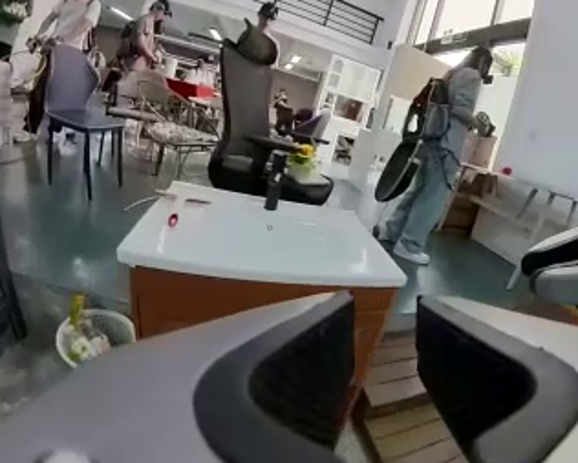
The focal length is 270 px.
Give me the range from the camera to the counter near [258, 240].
0.69 meters
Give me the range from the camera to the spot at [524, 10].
1.85 meters
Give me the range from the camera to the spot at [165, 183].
2.17 meters
